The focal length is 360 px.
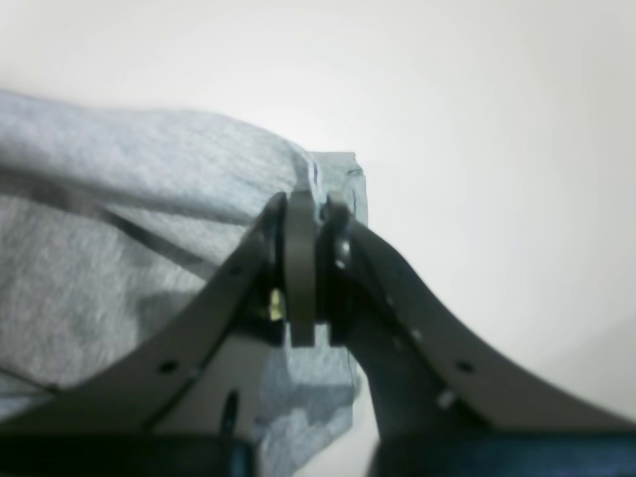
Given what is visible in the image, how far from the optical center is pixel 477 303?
24.3 cm

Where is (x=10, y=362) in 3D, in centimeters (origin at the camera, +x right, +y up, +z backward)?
(-15.7, -6.4, -19.3)

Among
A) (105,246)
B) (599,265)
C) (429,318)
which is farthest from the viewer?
(599,265)

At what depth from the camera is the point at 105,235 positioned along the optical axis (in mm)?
193

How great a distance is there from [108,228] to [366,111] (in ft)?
0.539

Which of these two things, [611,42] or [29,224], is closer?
[29,224]

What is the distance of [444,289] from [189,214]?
16.4cm

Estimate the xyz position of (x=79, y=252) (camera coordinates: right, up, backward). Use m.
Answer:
(-0.123, -0.007, -0.194)

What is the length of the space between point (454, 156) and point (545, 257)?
0.333 feet

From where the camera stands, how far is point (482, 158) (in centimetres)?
24.6

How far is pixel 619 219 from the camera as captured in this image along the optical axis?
0.270 metres

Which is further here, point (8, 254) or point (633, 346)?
point (633, 346)

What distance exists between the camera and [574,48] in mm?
265

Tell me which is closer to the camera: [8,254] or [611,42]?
[8,254]

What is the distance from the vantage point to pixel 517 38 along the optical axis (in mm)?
254

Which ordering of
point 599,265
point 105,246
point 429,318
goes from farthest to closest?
point 599,265, point 105,246, point 429,318

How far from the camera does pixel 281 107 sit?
0.725 feet

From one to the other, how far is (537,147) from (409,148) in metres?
0.100

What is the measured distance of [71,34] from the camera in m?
0.197

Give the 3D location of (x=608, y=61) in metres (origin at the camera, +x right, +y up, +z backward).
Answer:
(0.230, 0.140, -0.272)

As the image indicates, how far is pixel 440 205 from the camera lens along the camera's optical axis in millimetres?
239

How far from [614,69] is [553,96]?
6.8 cm

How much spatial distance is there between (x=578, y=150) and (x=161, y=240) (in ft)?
0.964
